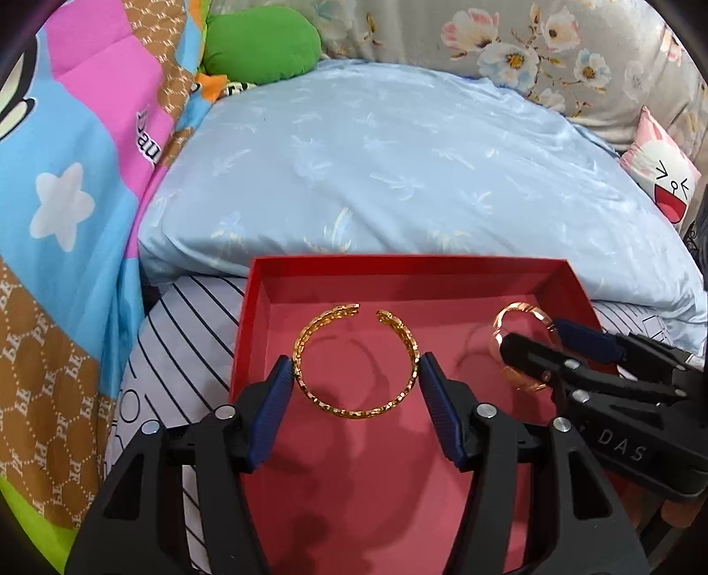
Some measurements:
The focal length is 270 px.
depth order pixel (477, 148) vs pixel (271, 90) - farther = pixel (271, 90)
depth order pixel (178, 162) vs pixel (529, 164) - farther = pixel (529, 164)
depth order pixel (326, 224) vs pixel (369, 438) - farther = pixel (326, 224)
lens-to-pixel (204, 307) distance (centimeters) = 18.9
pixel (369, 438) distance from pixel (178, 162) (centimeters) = 33.4
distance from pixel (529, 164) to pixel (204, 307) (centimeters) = 44.0
